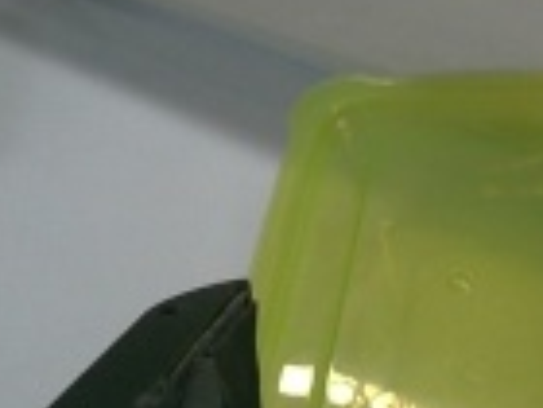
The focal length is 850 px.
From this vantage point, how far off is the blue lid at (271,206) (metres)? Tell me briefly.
I can't answer that: there isn't a blue lid in the photo.
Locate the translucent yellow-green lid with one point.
(475,328)
